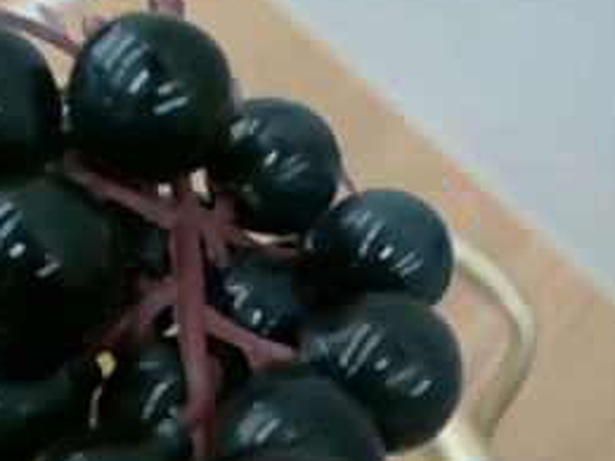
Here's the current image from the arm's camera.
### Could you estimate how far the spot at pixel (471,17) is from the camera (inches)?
12.6 inches

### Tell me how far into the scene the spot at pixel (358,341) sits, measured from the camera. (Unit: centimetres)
10.3 centimetres

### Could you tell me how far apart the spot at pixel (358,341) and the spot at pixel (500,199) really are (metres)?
0.225 metres

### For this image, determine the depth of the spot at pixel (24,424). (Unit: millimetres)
100 millimetres

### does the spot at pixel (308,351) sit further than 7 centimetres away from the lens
yes

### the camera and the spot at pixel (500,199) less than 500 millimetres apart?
yes

